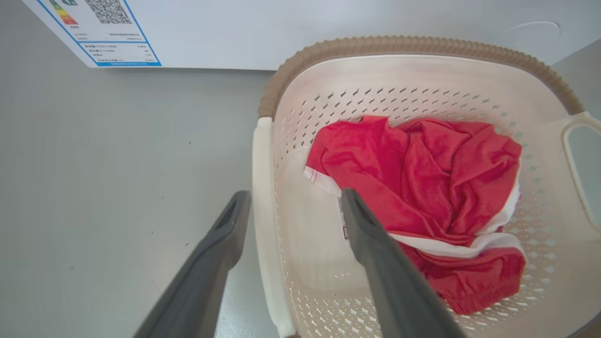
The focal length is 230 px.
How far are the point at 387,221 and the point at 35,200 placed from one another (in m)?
0.38

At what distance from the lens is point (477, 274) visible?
0.664ft

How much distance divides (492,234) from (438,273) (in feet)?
0.20

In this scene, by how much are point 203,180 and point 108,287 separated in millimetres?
150

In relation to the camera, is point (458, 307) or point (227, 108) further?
point (227, 108)

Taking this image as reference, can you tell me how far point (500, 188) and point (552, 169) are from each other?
5.9cm

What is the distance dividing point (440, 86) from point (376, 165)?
0.10m

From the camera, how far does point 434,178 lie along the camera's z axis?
0.24 meters

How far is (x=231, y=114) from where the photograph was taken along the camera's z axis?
0.993ft

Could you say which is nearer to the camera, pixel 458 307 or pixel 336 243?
pixel 458 307

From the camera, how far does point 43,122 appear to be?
261mm

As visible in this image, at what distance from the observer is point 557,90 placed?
194 mm

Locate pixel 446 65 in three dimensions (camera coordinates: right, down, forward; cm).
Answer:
(13.3, -10.2, 20.3)

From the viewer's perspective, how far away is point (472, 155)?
230 millimetres

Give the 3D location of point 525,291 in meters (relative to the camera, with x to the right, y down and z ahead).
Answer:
(0.209, 0.104, 0.202)

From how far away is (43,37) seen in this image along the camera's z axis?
275 millimetres

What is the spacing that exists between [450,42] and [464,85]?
0.168 feet

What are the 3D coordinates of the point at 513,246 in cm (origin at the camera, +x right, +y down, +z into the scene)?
(20.0, 6.3, 20.8)

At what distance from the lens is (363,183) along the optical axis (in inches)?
9.74

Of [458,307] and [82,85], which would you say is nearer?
[458,307]

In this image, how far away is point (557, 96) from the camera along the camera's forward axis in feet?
0.64
